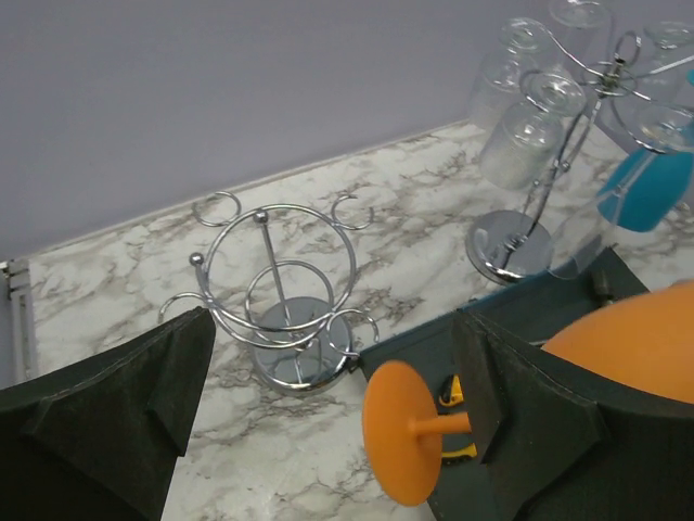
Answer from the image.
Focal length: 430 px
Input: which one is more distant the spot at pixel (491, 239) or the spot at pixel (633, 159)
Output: the spot at pixel (491, 239)
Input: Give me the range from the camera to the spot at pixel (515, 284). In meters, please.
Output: approx. 0.634 m
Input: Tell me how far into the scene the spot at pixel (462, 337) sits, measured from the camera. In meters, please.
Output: approx. 0.141 m
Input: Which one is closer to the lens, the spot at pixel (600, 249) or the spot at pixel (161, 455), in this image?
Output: the spot at pixel (161, 455)
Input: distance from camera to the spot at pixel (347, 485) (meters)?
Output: approx. 0.523 m
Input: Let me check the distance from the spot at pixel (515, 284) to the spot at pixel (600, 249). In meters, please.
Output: approx. 0.123 m
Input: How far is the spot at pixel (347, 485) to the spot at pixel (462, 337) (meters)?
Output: approx. 0.457 m
